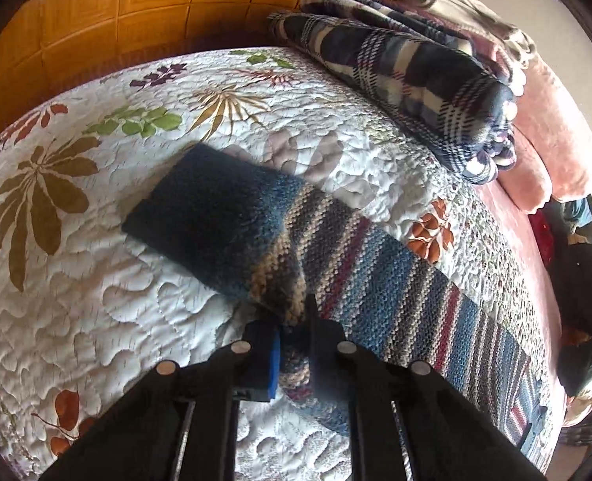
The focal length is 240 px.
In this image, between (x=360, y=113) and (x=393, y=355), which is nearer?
(x=393, y=355)

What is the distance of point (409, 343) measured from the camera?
0.491ft

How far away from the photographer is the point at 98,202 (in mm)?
124

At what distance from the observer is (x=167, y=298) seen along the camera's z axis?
0.12 m

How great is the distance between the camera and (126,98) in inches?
7.24

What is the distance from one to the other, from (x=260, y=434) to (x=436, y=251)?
0.20 metres

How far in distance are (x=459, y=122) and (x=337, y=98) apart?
157 millimetres

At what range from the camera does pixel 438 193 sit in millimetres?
235

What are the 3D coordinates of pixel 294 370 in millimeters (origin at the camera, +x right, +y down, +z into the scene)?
(-1, 62, 103)

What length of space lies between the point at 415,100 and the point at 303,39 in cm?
24.5

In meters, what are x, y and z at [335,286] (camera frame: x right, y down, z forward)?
(0.025, 0.029, 0.151)

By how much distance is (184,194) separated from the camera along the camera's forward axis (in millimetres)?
146

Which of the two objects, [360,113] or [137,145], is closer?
[137,145]

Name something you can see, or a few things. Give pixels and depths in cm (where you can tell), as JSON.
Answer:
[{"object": "folded plaid blanket", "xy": [409, 75], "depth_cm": 21.9}, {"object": "floral quilt", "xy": [75, 261]}]

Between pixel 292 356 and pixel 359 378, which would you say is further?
pixel 292 356

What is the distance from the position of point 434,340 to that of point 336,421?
102mm

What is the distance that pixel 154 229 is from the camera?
0.429 feet

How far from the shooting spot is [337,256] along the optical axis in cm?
16.3
